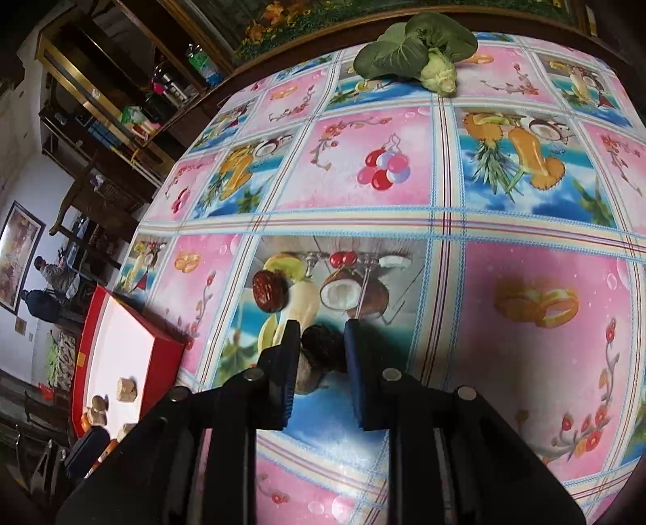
How far is the point at [390, 285] from where the picture was taken? A rough figure will do.
129 mm.
How far off is the dark fruit at pixel [321, 347] from the point at [323, 297]? A rough figure will do.
38 mm.
So how much further back is the point at [323, 297] than the dark fruit at pixel [321, 347], then? A rough figure will do.
32 mm.
Calculate the distance from the point at [445, 293] to the point at [408, 366]. A rough figure will do.
41 mm.
Distance of the point at [408, 366] from the lens? A rough figure will do.
107 mm.
How far back from the lens is the point at [214, 318]? A rough figure will do.
178 mm.
Work out how far the point at [461, 127] is from the camera's viewpoint. A rough figure will do.
154 mm.
what depth is the point at [286, 399] at
A rough figure will do.
69 mm.
